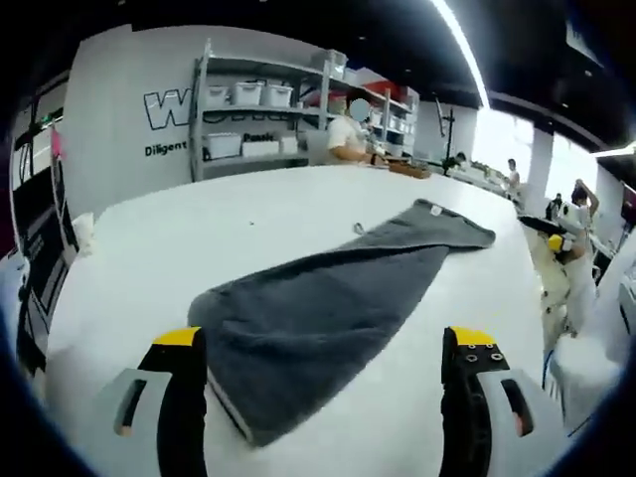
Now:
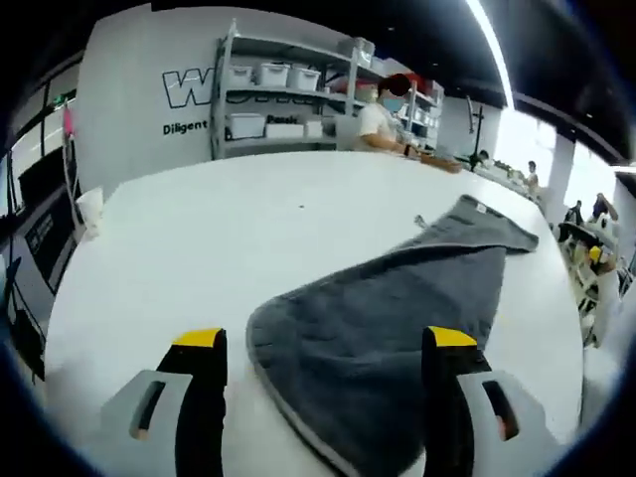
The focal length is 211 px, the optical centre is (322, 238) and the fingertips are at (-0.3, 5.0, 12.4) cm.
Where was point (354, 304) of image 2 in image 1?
[269, 296]
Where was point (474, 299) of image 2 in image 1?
[389, 295]
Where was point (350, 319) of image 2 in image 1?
[265, 307]
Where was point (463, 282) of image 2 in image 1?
[382, 281]
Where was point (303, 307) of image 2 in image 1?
[230, 297]
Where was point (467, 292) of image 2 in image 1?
[383, 289]
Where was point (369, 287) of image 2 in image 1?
[282, 284]
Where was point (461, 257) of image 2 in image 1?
[384, 258]
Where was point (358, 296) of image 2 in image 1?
[273, 290]
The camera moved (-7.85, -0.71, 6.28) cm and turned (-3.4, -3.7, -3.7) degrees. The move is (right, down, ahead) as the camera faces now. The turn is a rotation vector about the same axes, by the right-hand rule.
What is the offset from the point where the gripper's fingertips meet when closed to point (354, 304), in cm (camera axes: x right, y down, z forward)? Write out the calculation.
Same point in image 1: (269, 296)
Lens distortion: too large to triangulate
Estimated depth ≈ 18.5 cm
Right of the camera ≈ 2.9 cm
Down from the camera ≈ 6.0 cm
Offset = (right, down, depth) - fingertips = (2.9, 6.0, 18.5) - (-0.3, 5.0, 12.4) = (3.2, 1.0, 6.1) cm
Between the fingers? no
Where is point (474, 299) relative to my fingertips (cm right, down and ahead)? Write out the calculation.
Same point in image 1: (389, 295)
Lens distortion: too large to triangulate
Estimated depth ≈ 19.5 cm
Right of the camera ≈ 18.0 cm
Down from the camera ≈ 7.3 cm
Offset = (right, down, depth) - fingertips = (18.0, 7.3, 19.5) - (-0.3, 5.0, 12.4) = (18.3, 2.3, 7.1) cm
Between the fingers? no
